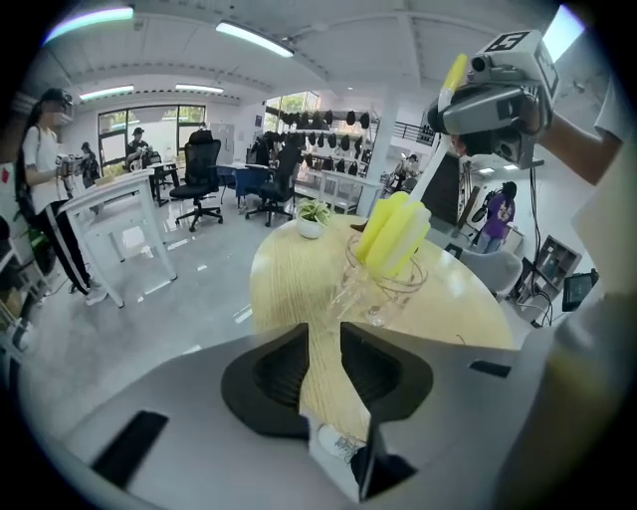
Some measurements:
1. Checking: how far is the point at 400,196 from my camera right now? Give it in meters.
0.139 meters
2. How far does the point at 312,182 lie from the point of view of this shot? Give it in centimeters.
362.6 centimeters
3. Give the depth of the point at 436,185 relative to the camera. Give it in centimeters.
351.7 centimeters
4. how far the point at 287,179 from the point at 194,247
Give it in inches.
51.0 inches
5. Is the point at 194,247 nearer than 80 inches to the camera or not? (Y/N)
Y
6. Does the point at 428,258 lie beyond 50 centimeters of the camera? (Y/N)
N
